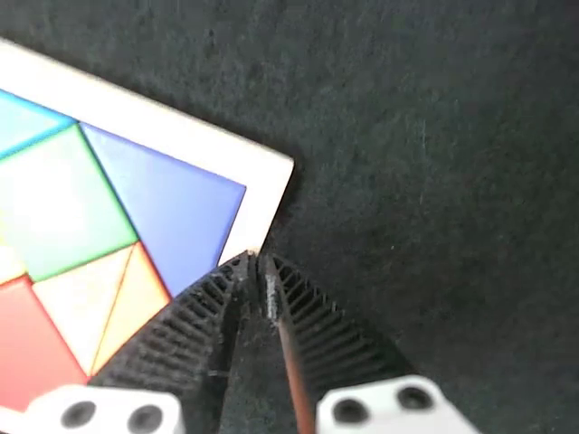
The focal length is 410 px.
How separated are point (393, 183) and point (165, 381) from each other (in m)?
0.081

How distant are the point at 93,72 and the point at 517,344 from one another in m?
0.155

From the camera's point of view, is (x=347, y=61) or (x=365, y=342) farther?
(x=347, y=61)

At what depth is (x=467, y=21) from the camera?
11.1 centimetres

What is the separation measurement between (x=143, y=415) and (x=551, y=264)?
0.404ft

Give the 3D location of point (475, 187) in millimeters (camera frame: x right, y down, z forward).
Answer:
(57, -7, 122)

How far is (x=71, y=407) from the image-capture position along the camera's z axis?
0.241 feet

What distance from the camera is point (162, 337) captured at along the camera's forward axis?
9.3 centimetres

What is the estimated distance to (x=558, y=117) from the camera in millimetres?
117

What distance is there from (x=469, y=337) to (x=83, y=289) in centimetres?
12.3

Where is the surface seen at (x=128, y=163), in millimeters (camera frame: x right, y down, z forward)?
(-44, -13, 115)

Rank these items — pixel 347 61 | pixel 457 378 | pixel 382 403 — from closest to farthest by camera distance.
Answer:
pixel 382 403, pixel 347 61, pixel 457 378

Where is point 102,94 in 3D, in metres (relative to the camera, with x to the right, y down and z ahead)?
(-0.049, -0.031, 0.111)

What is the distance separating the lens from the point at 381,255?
128mm

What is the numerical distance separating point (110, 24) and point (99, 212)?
0.052 meters

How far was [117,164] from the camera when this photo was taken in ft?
0.379

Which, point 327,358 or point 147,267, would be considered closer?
point 327,358

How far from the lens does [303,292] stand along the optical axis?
0.355 ft

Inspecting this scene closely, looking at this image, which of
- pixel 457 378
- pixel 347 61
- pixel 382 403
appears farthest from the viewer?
pixel 457 378

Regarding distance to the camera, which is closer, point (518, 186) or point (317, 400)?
point (317, 400)

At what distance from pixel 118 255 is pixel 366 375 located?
7.9cm

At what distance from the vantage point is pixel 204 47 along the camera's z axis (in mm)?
113

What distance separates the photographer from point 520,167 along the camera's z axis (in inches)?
4.76
